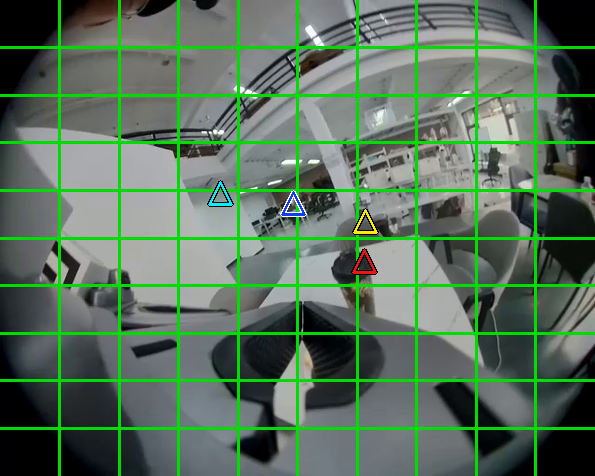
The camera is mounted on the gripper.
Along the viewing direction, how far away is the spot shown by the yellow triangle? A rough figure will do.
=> 88 cm
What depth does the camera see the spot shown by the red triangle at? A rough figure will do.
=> 27 cm
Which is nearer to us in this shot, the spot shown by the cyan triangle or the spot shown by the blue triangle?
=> the spot shown by the cyan triangle
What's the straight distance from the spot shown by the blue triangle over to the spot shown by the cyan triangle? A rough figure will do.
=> 265 cm
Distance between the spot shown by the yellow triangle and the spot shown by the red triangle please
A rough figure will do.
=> 70 cm
